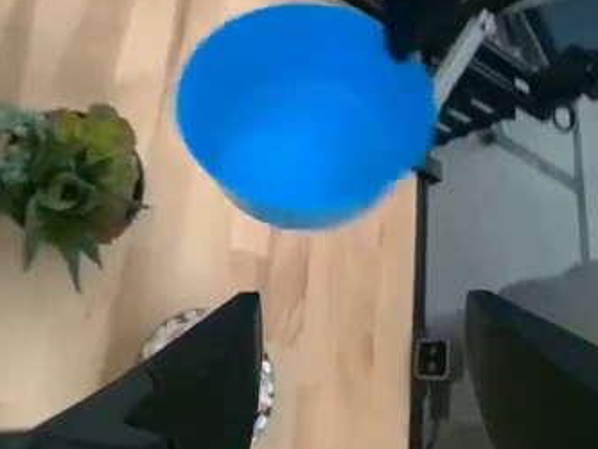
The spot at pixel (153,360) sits 8 centimetres from the camera.
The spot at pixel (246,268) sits 56 centimetres from the camera.
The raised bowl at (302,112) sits 31 centimetres from the camera.
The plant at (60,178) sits 37 centimetres from the camera.
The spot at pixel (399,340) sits 65 centimetres from the camera.
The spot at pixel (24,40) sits 49 centimetres from the camera.
